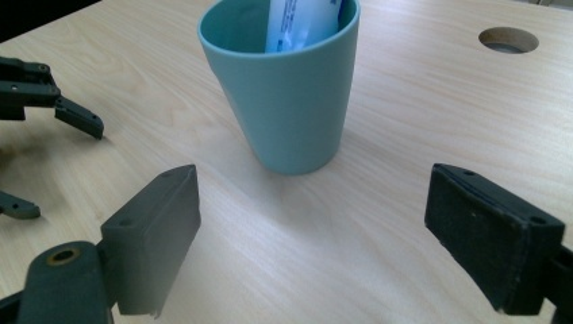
point [195, 83] further than 60 centimeters from cam
Return a boolean. False
delta depth point [212, 232] vs the point at [288, 88] in centimetres? Leave out the unit. 4.6
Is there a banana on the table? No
How far into the scene is point [111, 154], counting from the camera in centimetres? Leave out the unit. 24.7
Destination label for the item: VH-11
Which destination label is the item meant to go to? VH-11
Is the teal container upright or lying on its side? Upright
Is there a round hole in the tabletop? Yes
How far does the point at [304, 20] lie from the point of view of this shot in centimetres? Leave out the unit. 15.2
